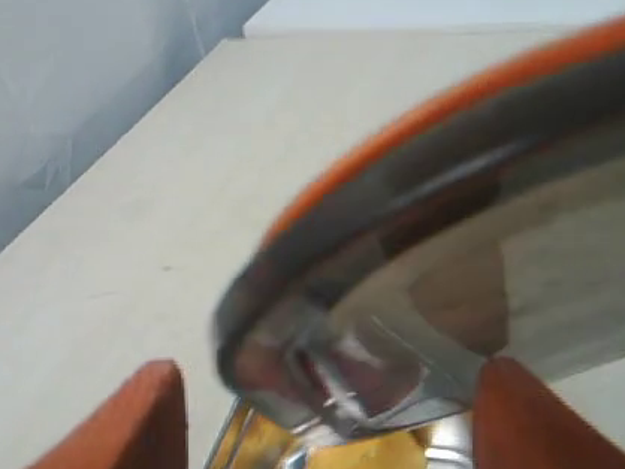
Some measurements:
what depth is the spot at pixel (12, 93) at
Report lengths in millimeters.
749 millimeters

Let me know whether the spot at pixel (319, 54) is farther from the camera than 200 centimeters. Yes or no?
No

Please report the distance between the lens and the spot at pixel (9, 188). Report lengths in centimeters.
75.9 centimeters

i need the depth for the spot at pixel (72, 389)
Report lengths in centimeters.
53.6 centimeters

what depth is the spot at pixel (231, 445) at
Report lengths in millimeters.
404 millimeters

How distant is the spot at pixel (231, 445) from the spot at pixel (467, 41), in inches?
24.7 inches

